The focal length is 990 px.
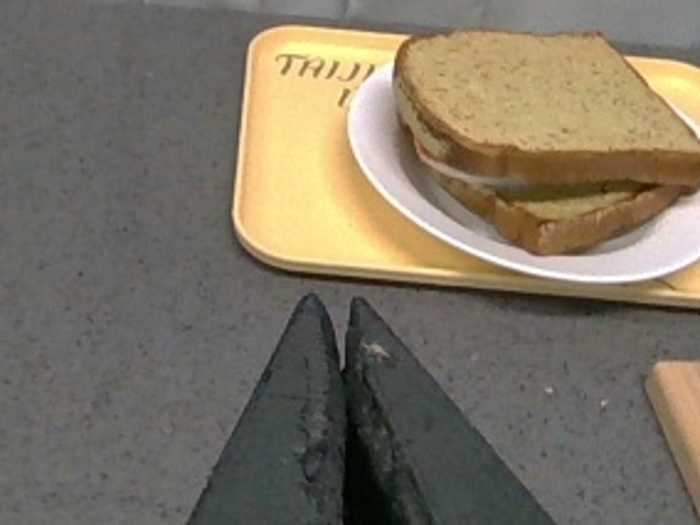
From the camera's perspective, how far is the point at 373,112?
1.815 feet

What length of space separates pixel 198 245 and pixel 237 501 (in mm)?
429

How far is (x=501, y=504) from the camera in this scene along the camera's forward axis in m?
0.074

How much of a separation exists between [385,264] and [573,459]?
0.410ft

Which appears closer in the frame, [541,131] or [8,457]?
[8,457]

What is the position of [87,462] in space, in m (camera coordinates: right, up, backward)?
(-0.104, -0.078, -0.388)

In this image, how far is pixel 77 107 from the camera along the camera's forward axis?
57.2 centimetres

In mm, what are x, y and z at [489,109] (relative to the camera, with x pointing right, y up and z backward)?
(68, 77, -496)

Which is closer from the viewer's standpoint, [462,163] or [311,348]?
[311,348]

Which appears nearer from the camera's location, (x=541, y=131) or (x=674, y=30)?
(x=541, y=131)

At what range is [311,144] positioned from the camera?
570mm

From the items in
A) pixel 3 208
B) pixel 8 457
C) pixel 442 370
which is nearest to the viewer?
pixel 8 457

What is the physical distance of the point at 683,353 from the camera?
490mm

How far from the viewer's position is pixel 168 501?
0.381m

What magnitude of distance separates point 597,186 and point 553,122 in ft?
0.138

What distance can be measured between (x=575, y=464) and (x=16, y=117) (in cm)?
35.5

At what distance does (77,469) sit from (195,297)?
0.358ft

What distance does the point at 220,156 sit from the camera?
1.812 ft

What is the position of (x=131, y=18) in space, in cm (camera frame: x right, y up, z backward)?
(-15.2, 17.0, -66.3)

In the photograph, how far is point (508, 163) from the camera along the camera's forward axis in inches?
18.76

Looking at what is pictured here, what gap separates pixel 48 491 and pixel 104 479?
22 millimetres

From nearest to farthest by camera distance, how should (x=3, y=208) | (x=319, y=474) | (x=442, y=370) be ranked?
(x=319, y=474) < (x=442, y=370) < (x=3, y=208)

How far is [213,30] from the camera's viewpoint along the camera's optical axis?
0.661 meters
